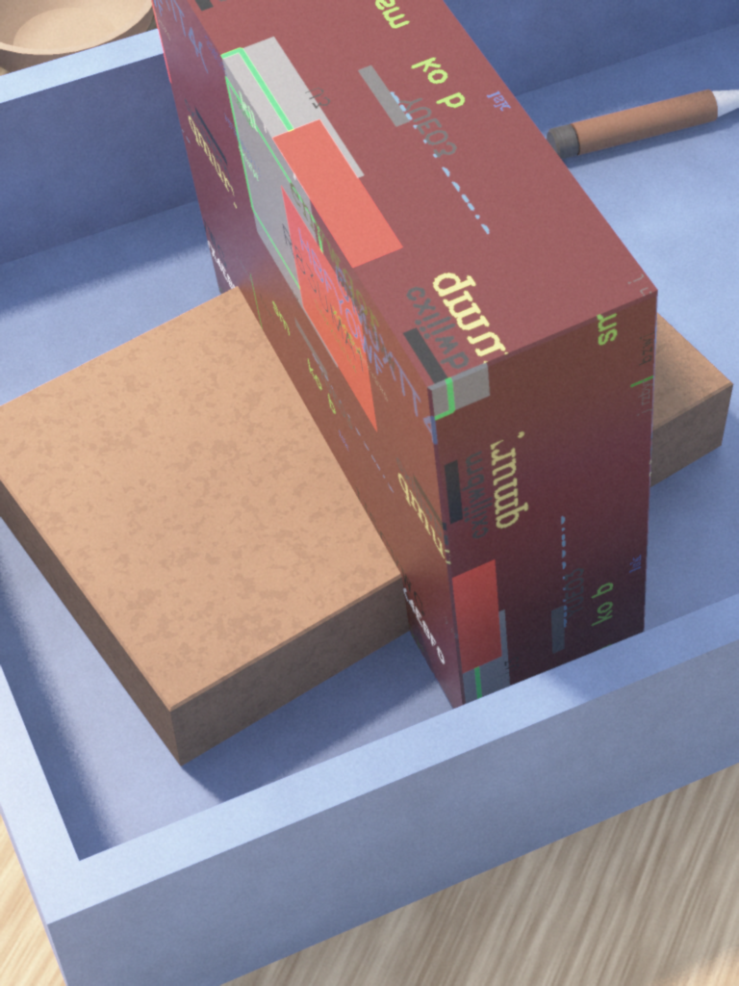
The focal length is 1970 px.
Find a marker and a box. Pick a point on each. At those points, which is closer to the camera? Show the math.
Marker: pixel (641, 122), depth ~ 73.7 cm
Box: pixel (434, 315), depth ~ 46.8 cm
Compare the depths: 46.8 < 73.7
Closer to the camera: box
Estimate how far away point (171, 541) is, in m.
0.596
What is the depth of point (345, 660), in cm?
60.2
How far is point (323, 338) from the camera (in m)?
0.552
